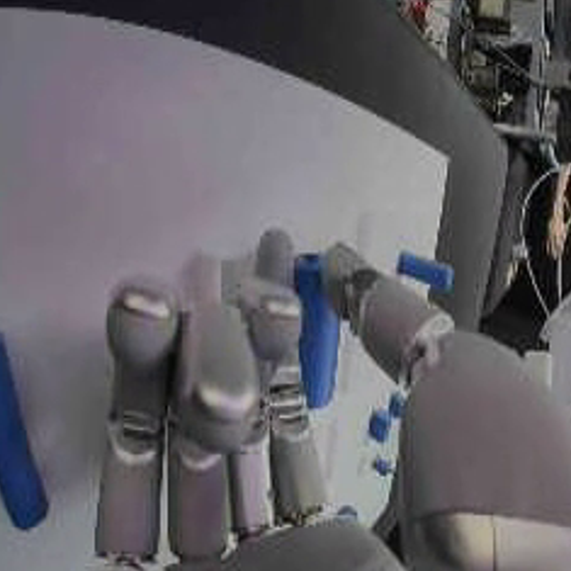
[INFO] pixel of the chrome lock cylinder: chrome lock cylinder not found
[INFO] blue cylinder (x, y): (317, 336)
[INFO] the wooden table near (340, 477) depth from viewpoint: not in this picture
